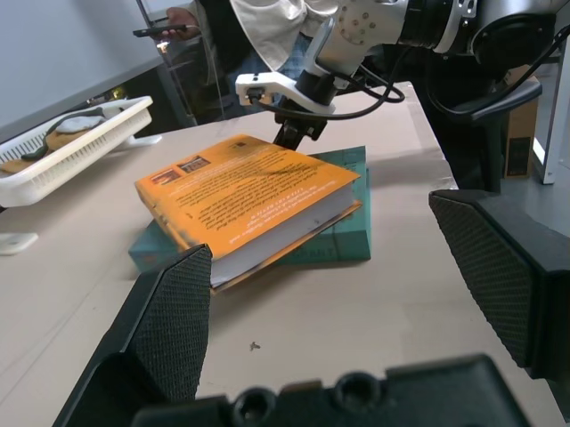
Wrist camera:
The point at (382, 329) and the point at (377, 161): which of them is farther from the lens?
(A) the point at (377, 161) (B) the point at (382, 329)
A
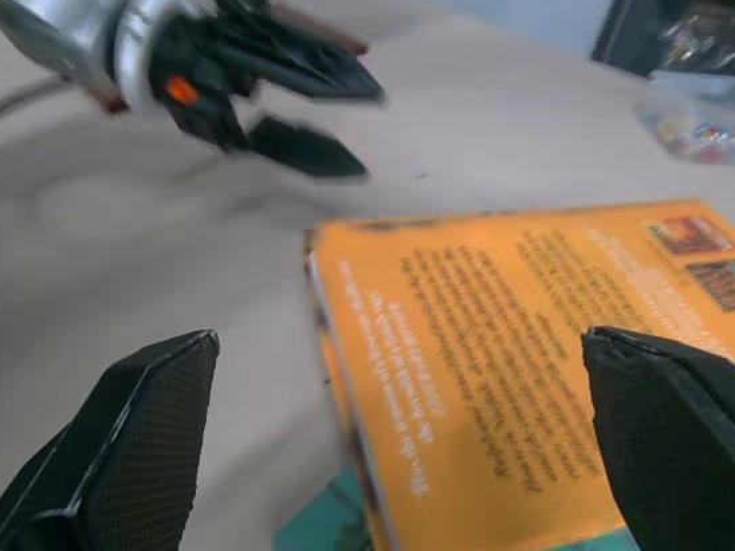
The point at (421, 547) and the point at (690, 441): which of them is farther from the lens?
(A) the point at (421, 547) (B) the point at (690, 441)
A
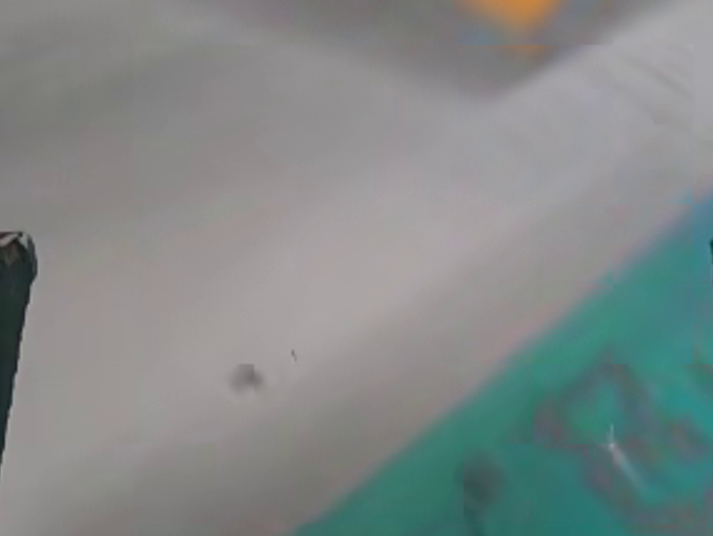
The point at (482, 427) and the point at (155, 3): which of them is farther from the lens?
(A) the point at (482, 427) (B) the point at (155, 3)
B
